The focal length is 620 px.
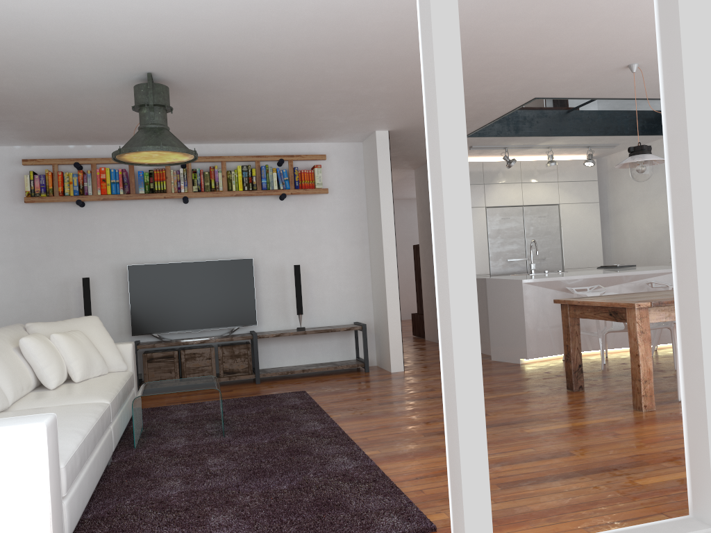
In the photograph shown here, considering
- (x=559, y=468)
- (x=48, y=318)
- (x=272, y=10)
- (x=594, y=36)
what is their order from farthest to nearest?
(x=48, y=318)
(x=594, y=36)
(x=272, y=10)
(x=559, y=468)

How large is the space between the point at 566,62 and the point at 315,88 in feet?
6.20

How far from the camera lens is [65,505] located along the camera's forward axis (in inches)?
95.0

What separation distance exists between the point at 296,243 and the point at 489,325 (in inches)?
90.3

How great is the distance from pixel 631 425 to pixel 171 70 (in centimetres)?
378

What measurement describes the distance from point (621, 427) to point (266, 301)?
3.87 metres

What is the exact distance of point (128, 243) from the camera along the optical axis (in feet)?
20.6

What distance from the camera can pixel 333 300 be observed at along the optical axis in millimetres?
6778

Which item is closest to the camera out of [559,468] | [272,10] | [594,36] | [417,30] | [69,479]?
[69,479]

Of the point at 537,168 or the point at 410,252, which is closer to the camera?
the point at 537,168

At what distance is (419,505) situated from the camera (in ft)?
9.03

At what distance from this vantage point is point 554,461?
10.6ft

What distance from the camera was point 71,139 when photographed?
5.93 meters

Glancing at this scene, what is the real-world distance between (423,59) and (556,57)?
2987 millimetres

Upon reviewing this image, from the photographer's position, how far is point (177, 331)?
6.18m

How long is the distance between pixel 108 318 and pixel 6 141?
75.9 inches

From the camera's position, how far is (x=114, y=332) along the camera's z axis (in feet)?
20.4

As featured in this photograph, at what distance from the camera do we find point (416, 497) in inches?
112

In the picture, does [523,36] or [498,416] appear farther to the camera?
[498,416]

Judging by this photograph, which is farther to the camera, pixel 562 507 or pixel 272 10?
pixel 272 10

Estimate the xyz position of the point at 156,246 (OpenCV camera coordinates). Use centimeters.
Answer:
(-205, -21, 633)

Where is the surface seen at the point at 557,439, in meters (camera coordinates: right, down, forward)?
(1.19, 1.02, 3.62)

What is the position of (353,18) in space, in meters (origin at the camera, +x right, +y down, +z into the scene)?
(-0.01, -1.42, 3.51)
